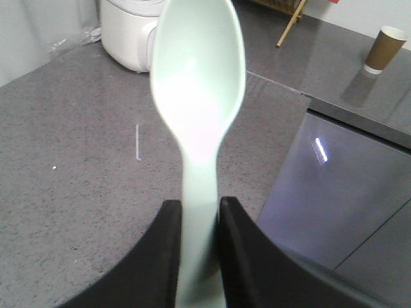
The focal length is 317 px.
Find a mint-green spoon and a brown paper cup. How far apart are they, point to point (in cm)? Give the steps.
Mint-green spoon: at (199, 84), depth ≈ 15.9 cm
Brown paper cup: at (388, 48), depth ≈ 95.8 cm
Difference in the image plane ≈ 62.2 cm
Depth difference = 95.8 - 15.9 = 79.9 cm
Straight-line distance = sqrt(difference in the image plane^2 + depth difference^2) = sqrt(62.2^2 + 79.9^2) = 101.3 cm
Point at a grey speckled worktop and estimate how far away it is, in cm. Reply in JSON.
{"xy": [71, 192], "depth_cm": 55.0}
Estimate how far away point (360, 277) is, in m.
1.234
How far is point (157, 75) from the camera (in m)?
0.154
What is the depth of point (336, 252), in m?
1.211
